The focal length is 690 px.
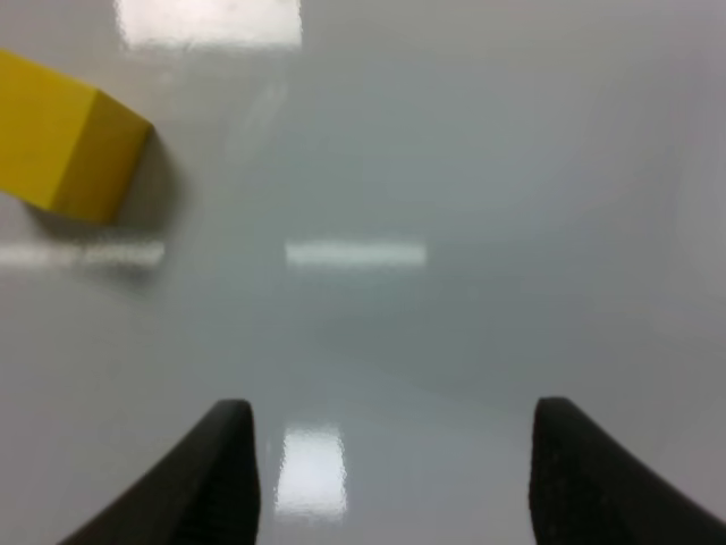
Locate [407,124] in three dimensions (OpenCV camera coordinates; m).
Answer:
(0.016, -0.056, 0.258)

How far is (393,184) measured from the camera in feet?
0.850

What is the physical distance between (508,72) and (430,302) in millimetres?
91

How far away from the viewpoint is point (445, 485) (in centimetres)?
26.9

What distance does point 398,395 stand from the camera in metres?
0.263

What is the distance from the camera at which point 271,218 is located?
25.4cm

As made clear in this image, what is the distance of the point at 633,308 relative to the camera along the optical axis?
27.4 centimetres

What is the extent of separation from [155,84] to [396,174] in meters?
0.091

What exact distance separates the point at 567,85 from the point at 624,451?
0.183 metres

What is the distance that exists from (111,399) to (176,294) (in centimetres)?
4.3

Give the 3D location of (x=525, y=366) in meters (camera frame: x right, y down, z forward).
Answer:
(0.063, 0.036, 0.271)

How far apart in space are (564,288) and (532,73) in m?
0.083

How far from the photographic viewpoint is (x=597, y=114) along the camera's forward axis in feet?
0.869

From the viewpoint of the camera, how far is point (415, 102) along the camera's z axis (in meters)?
0.257

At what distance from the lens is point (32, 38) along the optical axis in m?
0.242

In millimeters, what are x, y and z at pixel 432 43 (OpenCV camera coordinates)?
(25, -84, 255)

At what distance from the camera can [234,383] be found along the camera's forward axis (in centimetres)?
25.5

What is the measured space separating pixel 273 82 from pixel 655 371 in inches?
7.29
